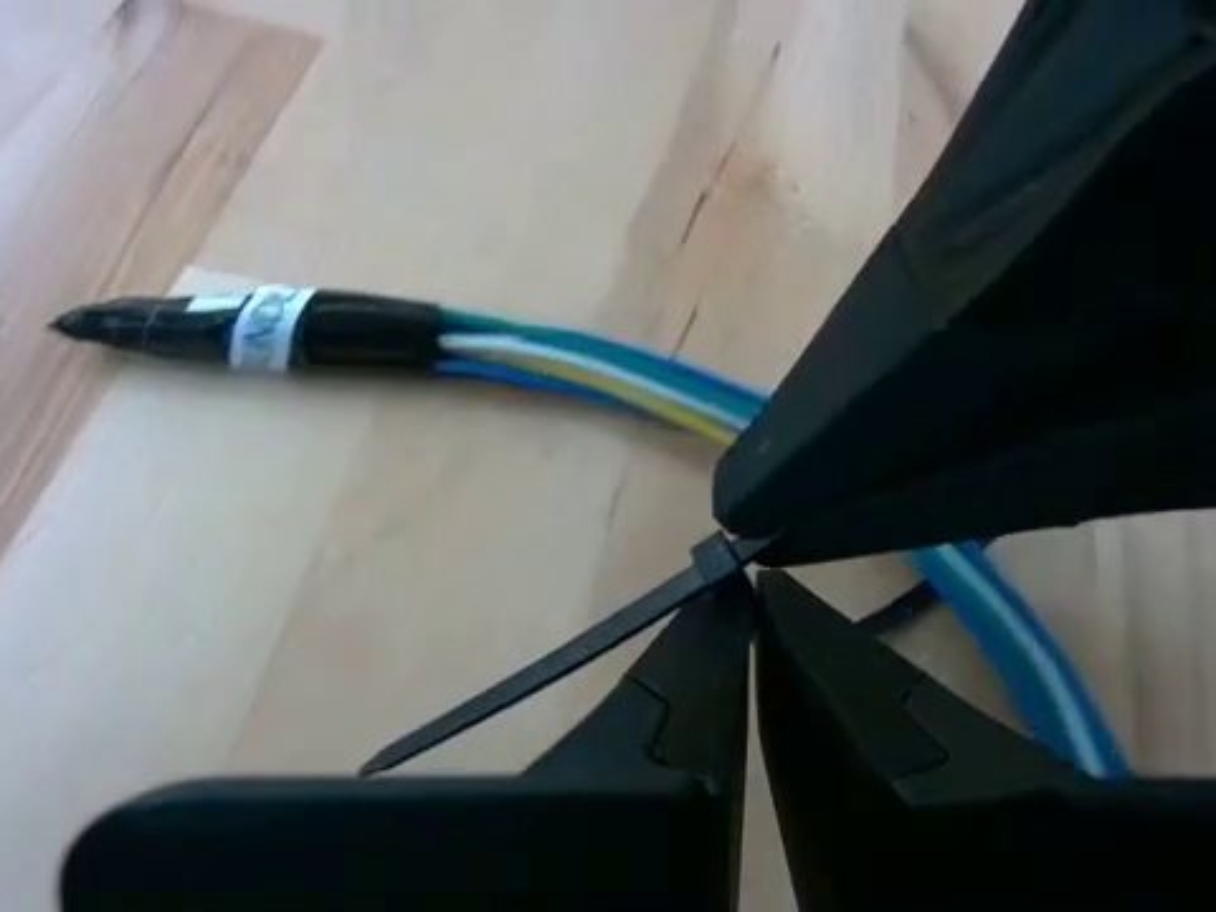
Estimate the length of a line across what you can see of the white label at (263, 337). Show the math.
Real size ≈ 1.7 cm
Edges: (253, 368), (280, 287)
Size in pixels = √((280 - 253)² + (368 - 287)²) = 85 px
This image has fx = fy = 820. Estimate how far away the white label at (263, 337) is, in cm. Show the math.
Depth = focal length · real size / size in pixels = 820 · 1.7 / 85 = 16.4 cm
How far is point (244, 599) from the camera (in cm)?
13.9
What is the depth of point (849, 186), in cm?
20.5
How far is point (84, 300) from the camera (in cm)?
16.0
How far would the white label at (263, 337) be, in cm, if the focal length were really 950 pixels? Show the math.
Depth = focal length · real size / size in pixels = 950 · 1.7 / 85 = 19.0 cm
